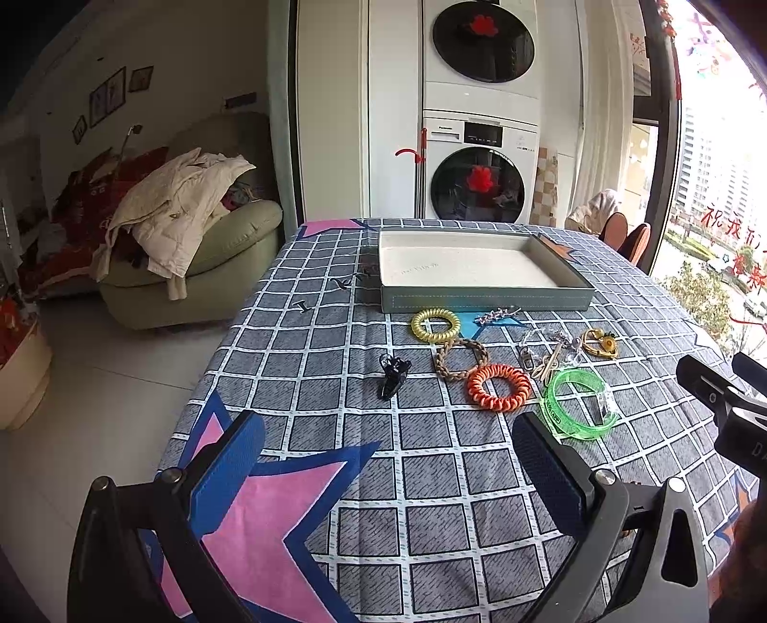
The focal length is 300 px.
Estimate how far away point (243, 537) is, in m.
0.139
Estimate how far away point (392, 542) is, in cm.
14.5
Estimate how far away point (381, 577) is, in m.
0.125
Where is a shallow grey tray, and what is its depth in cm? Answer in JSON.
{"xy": [459, 271], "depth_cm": 41.9}
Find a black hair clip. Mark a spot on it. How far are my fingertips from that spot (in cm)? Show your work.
Where the fingertips would meet: pixel (386, 405), depth ≈ 13.1 cm
Black hair clip: pixel (395, 368), depth ≈ 23.9 cm
Ahead = object depth − fingertip depth = 23.9 − 13.1 = 10.8 cm
Right of the fingertips ≈ 0.7 cm
Down from the fingertips ≈ -0.2 cm
Straight-line distance = √(ahead² + right² + down²) = √(10.8² + 0.7² + (-0.2)²) = 10.8 cm
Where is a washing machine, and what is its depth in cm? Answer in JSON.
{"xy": [480, 161], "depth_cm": 122.9}
